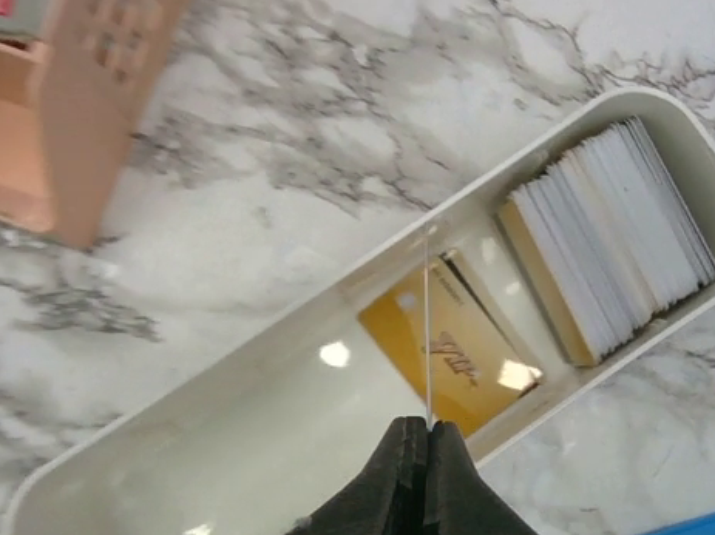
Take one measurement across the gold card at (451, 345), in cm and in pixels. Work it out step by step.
Physical size ≈ 5.4 cm
Endpoints: (407, 380), (489, 316)
Size in pixels = √((489 − 407)² + (380 − 316)²) = 104 px
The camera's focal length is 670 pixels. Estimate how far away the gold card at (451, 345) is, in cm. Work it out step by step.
Distance from the camera = focal length × physical size / size in pixels = 670 × 5.4 / 104 = 34.8 cm
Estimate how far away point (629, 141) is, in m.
0.309
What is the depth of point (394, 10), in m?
0.362
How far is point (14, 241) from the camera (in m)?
0.339
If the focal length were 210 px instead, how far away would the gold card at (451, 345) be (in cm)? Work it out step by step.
Distance from the camera = focal length × physical size / size in pixels = 210 × 5.4 / 104 = 10.9 cm
